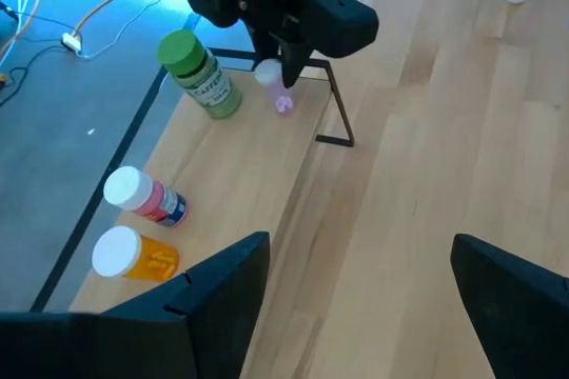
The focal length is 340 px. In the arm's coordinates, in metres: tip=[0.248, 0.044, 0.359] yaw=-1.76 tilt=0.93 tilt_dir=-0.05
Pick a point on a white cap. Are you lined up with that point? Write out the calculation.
White cap: at (115, 256)
Where the gripper would land, going straight down: (397, 366)
Error right in the image ≈ -0.228 m
Error up in the image ≈ 0.070 m
Image right, in the arm's axes = (cos(yaw), sin(yaw)) = (cos(-1.76), sin(-1.76)) = (-0.188, -0.982)
Image up, in the arm's axes = (-sin(yaw), cos(yaw)) = (0.982, -0.188)
Move = error right × image right + error up × image up = -0.228 × (-0.188, -0.982) + 0.070 × (0.982, -0.188) = (0.112, 0.211) m
Target = tip + move = (0.248, 0.044) + (0.112, 0.211) = (0.360, 0.255) m
Length of the move = √(0.112² + 0.211²) = 0.239 m
Lined up (within 0.02 m)? 0.239 ≥ 0.02, so no
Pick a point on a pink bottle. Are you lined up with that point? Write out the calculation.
Pink bottle: at (268, 70)
Where the gripper would land, going straight down: (397, 366)
Error right in the image ≈ -0.095 m
Error up in the image ≈ 0.251 m
Image right, in the arm's axes = (cos(yaw), sin(yaw)) = (cos(-1.76), sin(-1.76)) = (-0.188, -0.982)
Image up, in the arm's axes = (-sin(yaw), cos(yaw)) = (0.982, -0.188)
Move = error right × image right + error up × image up = -0.095 × (-0.188, -0.982) + 0.251 × (0.982, -0.188) = (0.264, 0.046) m
Target = tip + move = (0.248, 0.044) + (0.264, 0.046) = (0.512, 0.090) m
Length of the move = √(0.264² + 0.046²) = 0.268 m
Lined up (within 0.02 m)? 0.268 ≥ 0.02, so no
